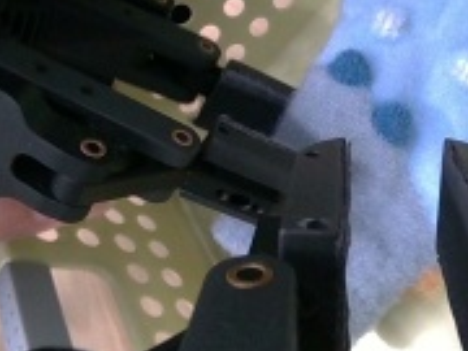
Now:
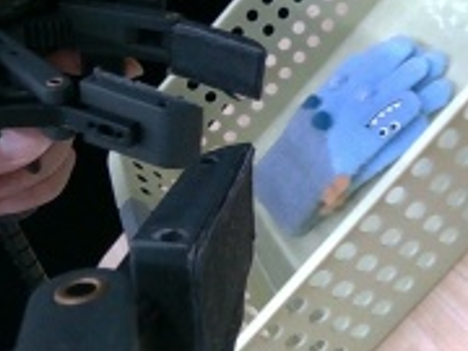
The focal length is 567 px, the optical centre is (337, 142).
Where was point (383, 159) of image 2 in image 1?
out of view
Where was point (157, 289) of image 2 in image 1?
on the gripper
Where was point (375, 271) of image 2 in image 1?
out of view
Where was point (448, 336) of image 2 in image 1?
out of view
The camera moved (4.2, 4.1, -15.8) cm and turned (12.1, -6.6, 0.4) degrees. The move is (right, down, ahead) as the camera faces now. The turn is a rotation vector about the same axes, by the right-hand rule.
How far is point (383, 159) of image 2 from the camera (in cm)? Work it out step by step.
Same point in image 1: out of view, so can't triangulate
Depth: about 31.3 cm
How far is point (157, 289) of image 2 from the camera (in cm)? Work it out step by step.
Same point in image 1: it moves with the camera, so can't triangulate
Depth: about 6.9 cm
